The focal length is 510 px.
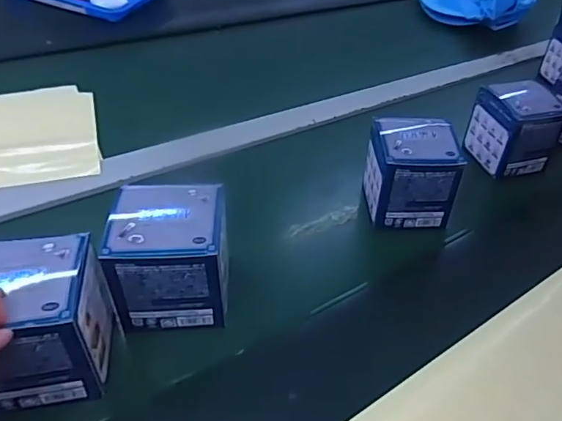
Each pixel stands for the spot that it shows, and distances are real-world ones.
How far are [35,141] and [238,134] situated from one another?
0.719 ft

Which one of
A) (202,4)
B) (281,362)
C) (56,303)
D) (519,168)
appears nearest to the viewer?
(56,303)

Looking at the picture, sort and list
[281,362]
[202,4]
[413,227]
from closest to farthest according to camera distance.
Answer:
[413,227] < [281,362] < [202,4]

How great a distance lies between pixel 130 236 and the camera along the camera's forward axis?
1.291 feet

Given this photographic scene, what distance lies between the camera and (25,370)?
0.364 m

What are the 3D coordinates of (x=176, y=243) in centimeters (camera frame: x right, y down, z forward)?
(-7.3, 2.4, 39.0)

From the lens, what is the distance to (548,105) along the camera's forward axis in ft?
1.816

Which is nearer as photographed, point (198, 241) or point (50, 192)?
point (198, 241)

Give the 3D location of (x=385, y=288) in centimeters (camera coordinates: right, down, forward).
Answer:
(12.8, 9.4, 60.4)

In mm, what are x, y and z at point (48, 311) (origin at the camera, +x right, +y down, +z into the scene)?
(-140, 62, 347)

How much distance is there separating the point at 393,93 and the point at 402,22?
1.119ft

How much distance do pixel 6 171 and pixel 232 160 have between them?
9.95 inches

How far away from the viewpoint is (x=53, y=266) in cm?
36.8

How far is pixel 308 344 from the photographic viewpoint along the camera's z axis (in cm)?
65.2

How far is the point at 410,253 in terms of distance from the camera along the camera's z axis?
1.908 ft

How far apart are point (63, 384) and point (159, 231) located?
12.0cm

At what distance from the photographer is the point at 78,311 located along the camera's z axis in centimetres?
35.5

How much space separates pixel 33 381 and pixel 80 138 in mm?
316

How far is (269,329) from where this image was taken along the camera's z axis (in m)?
0.677

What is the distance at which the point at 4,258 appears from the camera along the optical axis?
0.376m

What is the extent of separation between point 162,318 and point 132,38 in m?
0.527

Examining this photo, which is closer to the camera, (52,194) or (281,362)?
(52,194)

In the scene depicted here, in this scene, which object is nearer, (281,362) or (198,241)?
(198,241)
